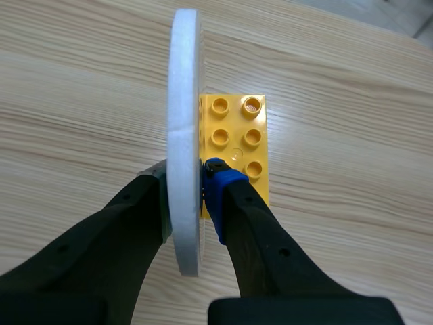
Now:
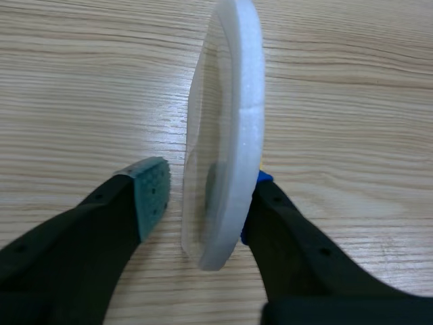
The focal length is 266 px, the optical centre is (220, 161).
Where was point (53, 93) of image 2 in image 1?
hidden
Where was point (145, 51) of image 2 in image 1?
hidden
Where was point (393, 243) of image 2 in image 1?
out of view
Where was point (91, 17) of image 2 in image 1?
hidden
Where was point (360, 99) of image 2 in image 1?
[370, 237]
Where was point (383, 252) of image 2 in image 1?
out of view
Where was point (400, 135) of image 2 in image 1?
[399, 272]
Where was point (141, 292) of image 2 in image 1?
out of view
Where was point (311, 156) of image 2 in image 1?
hidden
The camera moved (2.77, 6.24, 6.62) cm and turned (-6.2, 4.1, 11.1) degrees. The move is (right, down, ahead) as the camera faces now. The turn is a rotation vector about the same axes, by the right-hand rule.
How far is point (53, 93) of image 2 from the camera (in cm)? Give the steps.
Same point in image 1: hidden, so can't triangulate
Depth ≈ 15.2 cm
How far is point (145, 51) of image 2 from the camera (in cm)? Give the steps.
Same point in image 1: hidden, so can't triangulate
Depth ≈ 16.7 cm
